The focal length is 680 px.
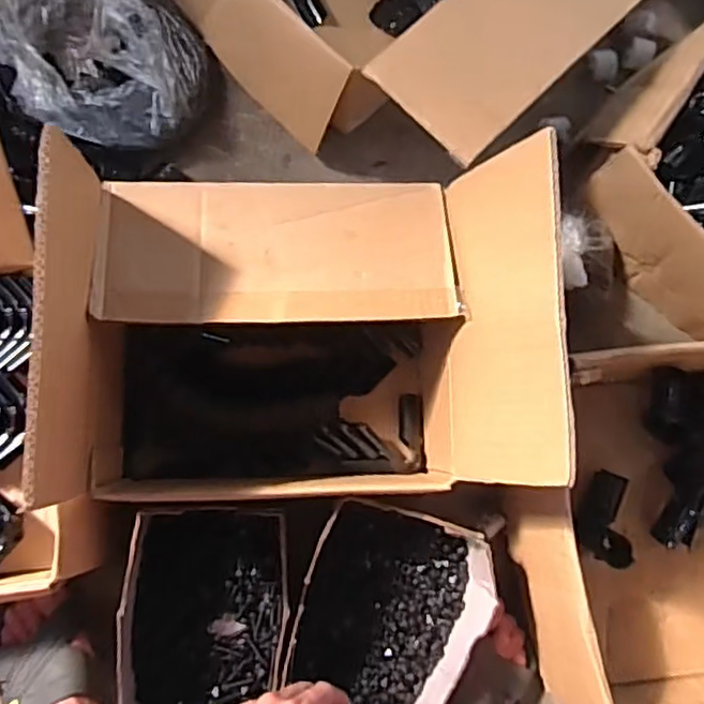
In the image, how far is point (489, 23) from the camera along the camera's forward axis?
0.635 meters

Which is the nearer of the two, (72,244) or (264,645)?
(72,244)

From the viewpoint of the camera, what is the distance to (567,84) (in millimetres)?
796

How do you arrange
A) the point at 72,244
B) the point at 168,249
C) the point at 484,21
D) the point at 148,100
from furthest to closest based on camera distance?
the point at 148,100 > the point at 484,21 > the point at 168,249 > the point at 72,244

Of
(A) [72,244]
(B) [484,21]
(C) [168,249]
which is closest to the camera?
(A) [72,244]

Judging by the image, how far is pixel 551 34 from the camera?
0.629 metres

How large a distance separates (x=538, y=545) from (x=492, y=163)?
0.349 metres

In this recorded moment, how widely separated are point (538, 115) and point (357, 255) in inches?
13.65

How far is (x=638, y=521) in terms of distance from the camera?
72.2cm

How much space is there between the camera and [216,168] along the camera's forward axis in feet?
2.438

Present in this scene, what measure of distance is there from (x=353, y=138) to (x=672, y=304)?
0.393 metres

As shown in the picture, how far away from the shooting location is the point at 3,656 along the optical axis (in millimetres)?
636

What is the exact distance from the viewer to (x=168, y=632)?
66.5 cm

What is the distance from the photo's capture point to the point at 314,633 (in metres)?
0.659

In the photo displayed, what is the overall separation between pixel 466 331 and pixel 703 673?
44.7 cm

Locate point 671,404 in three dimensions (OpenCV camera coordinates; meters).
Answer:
(0.325, 0.053, 0.703)

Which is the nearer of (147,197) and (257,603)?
(147,197)

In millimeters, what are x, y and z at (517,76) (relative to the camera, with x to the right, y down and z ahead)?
(150, -252, 618)

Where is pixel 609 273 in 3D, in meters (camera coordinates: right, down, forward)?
(0.278, -0.085, 0.740)

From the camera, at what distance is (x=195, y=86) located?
2.386ft

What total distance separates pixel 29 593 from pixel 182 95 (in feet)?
1.664

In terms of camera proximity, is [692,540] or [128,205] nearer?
[128,205]

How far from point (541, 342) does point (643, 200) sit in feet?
0.905
